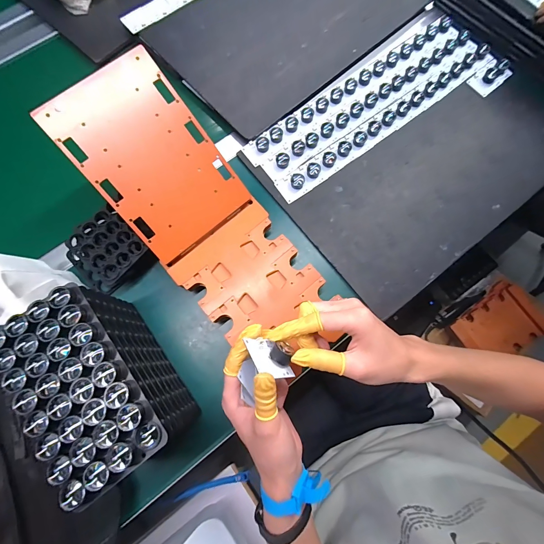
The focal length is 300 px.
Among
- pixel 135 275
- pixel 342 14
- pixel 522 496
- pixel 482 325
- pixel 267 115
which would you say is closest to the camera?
pixel 522 496

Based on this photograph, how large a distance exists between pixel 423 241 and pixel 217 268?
323mm

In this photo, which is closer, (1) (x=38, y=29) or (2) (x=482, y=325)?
(1) (x=38, y=29)

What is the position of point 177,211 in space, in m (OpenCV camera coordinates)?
(-0.131, -0.084, 0.411)

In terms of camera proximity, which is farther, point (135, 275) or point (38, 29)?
point (38, 29)

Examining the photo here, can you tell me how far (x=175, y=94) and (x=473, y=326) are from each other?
98.3cm

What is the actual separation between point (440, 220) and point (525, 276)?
1151mm

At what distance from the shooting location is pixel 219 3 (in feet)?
1.851

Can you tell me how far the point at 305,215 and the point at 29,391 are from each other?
403 mm

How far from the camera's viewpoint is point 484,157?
49.0cm

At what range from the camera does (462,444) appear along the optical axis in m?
0.441

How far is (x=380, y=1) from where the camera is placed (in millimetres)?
601

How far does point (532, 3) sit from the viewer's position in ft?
1.610

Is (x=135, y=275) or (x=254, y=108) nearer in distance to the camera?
(x=135, y=275)

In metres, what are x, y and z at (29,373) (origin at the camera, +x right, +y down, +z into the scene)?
(-0.232, 0.097, 0.284)

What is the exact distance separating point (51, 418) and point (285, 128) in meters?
0.503

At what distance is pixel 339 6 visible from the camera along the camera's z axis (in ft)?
1.906

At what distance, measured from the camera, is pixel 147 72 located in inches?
14.95

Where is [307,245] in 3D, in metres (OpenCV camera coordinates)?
(0.056, -0.042, 0.473)

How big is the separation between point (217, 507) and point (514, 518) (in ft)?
1.499

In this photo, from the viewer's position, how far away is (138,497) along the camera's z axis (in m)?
0.385

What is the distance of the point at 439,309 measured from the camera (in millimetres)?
954

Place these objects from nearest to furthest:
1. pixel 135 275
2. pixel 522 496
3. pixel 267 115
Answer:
pixel 522 496, pixel 135 275, pixel 267 115
